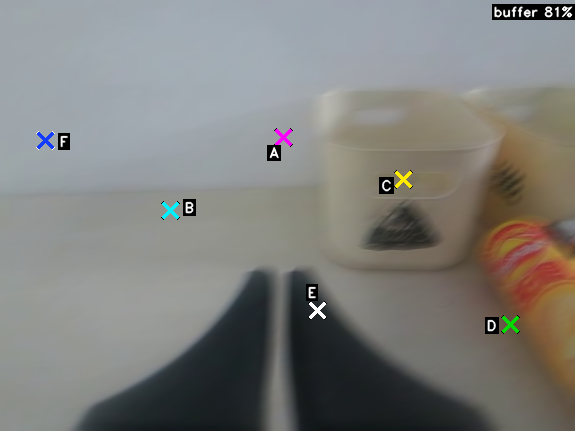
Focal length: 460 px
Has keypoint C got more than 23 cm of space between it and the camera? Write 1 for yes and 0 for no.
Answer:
1
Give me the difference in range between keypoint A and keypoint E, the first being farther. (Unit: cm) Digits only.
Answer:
56
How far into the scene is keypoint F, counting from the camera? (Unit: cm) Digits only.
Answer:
65
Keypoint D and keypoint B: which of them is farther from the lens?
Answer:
keypoint B
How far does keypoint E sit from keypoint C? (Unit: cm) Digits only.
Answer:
38
